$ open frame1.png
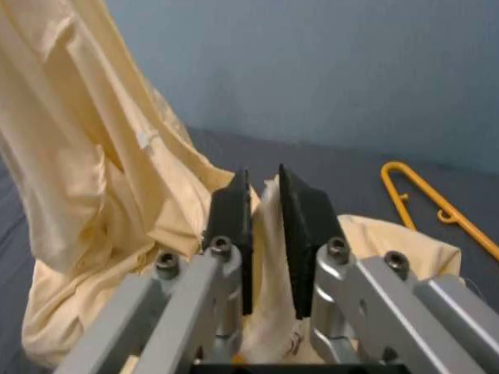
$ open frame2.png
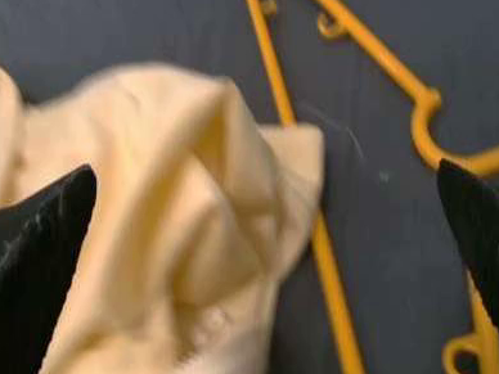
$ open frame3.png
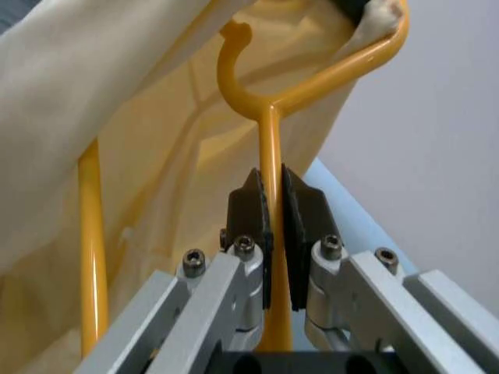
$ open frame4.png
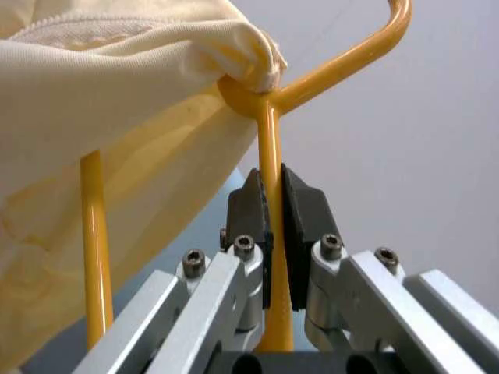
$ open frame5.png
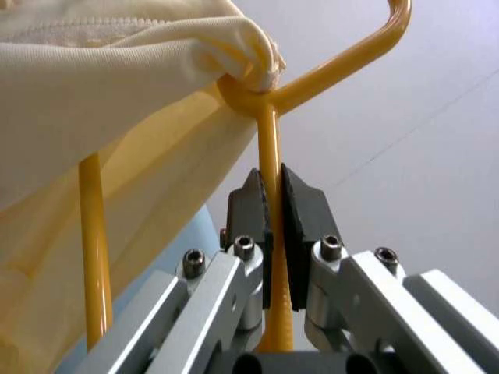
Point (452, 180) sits 71.0cm from the camera.
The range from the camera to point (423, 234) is 67.1cm.
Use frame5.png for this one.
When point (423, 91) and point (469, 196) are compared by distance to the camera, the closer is point (469, 196).
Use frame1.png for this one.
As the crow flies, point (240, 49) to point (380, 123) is 29.8cm.
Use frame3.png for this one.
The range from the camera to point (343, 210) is 53.5cm.
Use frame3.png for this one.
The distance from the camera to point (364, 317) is 6.9cm.
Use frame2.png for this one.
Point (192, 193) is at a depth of 19.7cm.
